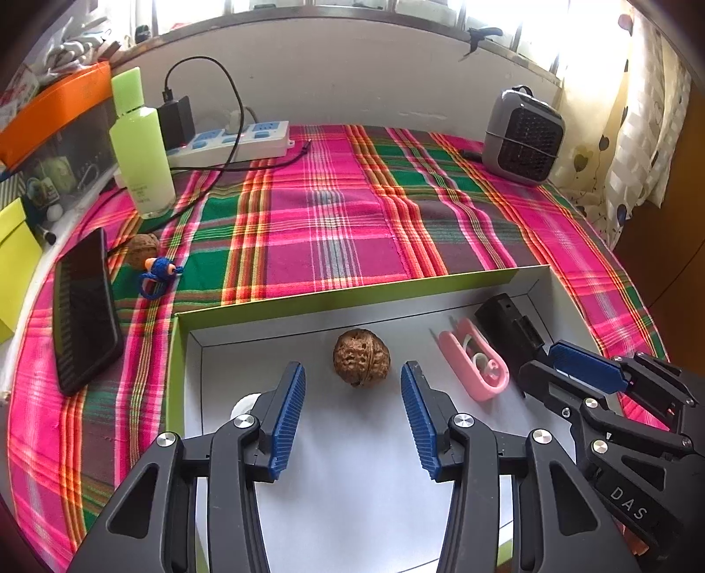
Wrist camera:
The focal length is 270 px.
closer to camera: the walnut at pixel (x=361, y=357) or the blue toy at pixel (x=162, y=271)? I'd say the walnut.
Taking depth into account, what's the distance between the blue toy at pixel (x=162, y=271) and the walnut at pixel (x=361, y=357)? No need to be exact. It's about 14 cm.
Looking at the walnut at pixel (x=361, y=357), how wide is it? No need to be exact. It measures about 3 cm.
